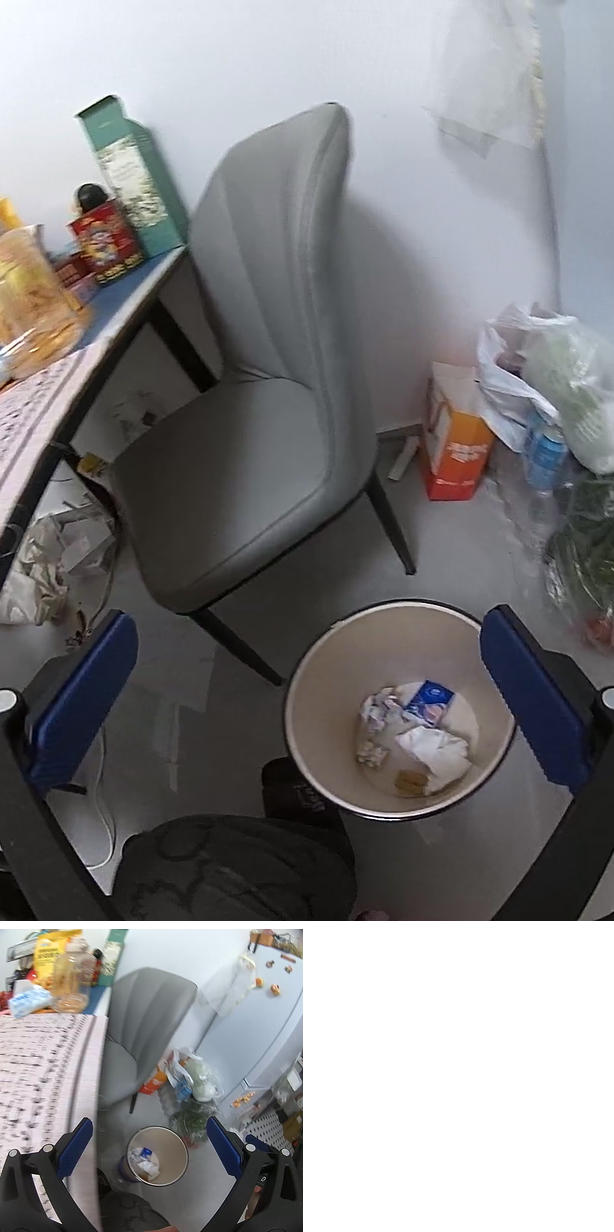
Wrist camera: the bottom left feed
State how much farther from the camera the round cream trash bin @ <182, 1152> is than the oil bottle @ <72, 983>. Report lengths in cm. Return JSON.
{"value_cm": 25.2}
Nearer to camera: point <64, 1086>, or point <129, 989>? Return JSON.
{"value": "point <64, 1086>"}
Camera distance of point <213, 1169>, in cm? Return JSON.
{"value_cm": 91.0}
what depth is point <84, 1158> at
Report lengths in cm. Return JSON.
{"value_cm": 13.9}
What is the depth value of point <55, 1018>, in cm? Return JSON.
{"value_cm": 29.2}
